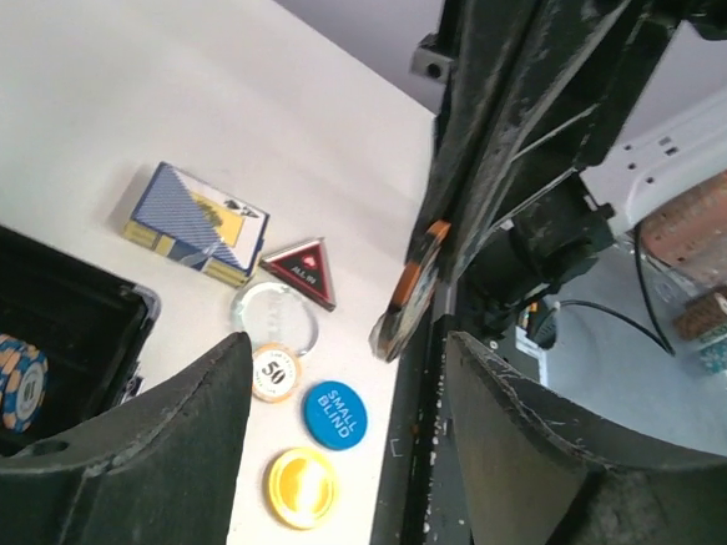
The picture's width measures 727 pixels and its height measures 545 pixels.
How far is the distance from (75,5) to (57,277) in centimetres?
29.6

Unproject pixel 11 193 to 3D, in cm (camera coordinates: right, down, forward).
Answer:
(-22.7, -5.1, 34.0)

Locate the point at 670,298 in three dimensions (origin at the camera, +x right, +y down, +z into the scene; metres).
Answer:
(0.466, 0.040, 0.817)

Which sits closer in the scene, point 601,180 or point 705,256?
point 601,180

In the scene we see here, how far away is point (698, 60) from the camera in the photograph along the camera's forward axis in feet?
2.17

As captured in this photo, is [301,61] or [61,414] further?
[301,61]

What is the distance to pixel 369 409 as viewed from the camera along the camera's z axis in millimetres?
405

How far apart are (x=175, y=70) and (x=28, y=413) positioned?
34.1 cm

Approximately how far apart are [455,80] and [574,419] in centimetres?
9.5

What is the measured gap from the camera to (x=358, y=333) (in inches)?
17.35

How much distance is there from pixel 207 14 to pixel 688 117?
0.47m

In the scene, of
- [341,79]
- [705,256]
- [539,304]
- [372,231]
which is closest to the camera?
[372,231]

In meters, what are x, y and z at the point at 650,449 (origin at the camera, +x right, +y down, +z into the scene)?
(0.036, 0.022, 0.067)

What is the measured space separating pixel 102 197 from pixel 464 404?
34.1cm

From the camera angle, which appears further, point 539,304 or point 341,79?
point 341,79

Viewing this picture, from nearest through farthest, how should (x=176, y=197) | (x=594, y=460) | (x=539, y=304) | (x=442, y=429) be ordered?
(x=594, y=460)
(x=176, y=197)
(x=442, y=429)
(x=539, y=304)

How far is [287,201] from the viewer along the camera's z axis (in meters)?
0.48

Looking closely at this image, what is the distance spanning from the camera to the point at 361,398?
402mm

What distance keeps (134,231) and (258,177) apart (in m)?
0.14

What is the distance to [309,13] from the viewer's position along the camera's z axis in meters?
0.70

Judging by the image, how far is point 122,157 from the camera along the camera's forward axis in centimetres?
40.4

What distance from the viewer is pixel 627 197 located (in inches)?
17.27

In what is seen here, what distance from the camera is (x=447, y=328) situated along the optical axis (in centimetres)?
49.4
